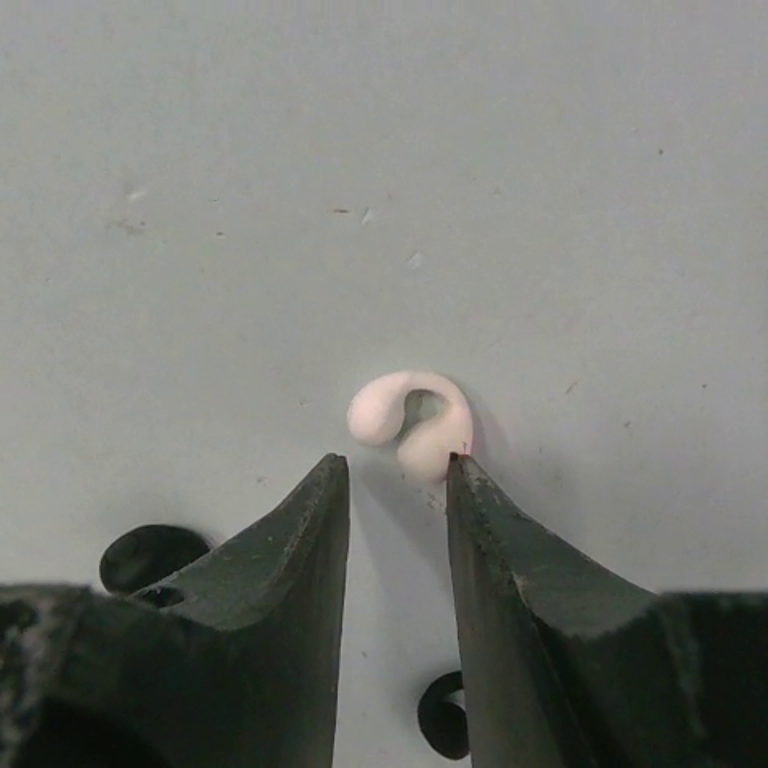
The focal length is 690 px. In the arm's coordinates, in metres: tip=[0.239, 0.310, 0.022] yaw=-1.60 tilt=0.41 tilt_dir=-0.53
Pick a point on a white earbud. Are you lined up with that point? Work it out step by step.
White earbud: pixel (436, 439)
Where the gripper would land: (386, 440)
Error right in the picture ≈ 0.011 m
Error up in the picture ≈ 0.000 m
Picture right, in the arm's axes = (cos(yaw), sin(yaw)) = (cos(-1.60), sin(-1.60)) = (-0.029, -1.000)
Picture up, in the arm's axes = (-sin(yaw), cos(yaw)) = (1.000, -0.029)
Move = error right × picture right + error up × picture up = 0.011 × (-0.029, -1.000) + 0.000 × (1.000, -0.029) = (0.000, -0.011) m
Goal = tip + move = (0.239, 0.310) + (0.000, -0.011) = (0.239, 0.299) m
Length of the move = √(0.000² + (-0.011)²) = 0.011 m
Lined up (within 0.02 m)? 0.011 < 0.02, so yes
